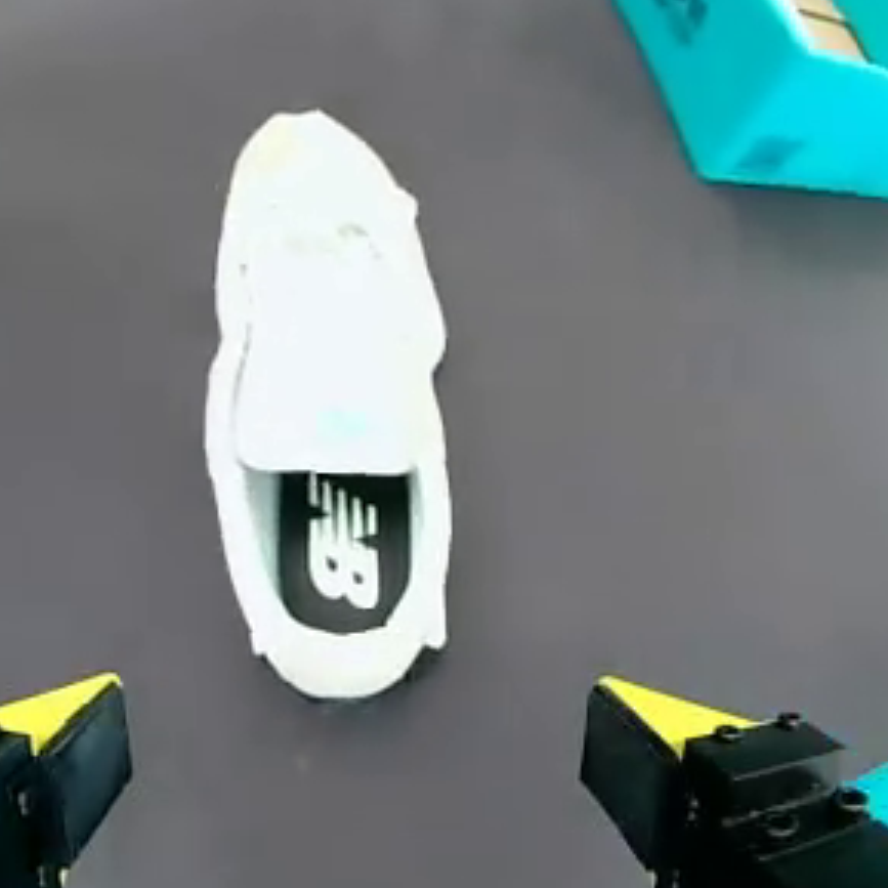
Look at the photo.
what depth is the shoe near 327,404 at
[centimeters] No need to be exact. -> 24 cm.
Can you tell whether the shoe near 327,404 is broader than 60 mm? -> Yes.
